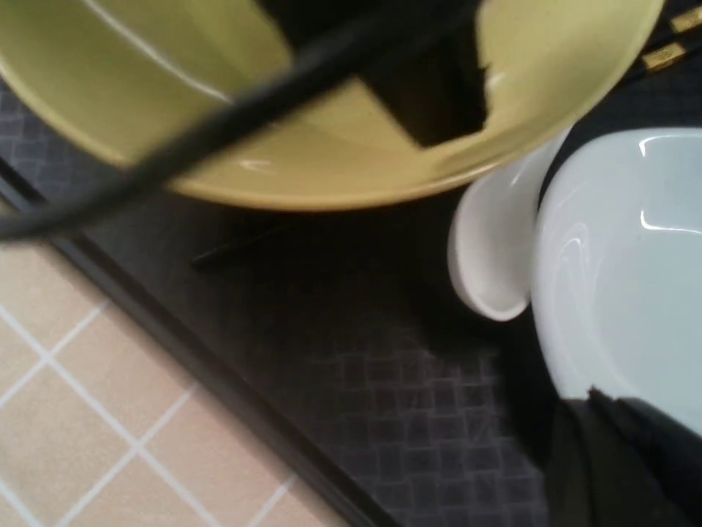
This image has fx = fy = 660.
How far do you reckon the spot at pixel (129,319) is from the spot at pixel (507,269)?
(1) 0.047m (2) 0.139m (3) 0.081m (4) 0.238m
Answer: 2
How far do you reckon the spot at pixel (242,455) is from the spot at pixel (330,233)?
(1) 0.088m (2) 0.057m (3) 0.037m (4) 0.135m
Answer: 1
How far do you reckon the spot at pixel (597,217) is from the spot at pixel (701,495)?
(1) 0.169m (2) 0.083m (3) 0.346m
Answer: 1
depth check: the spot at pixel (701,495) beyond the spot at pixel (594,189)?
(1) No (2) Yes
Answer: 1
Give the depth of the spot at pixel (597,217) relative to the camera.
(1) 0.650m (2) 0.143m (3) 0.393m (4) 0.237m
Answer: 4
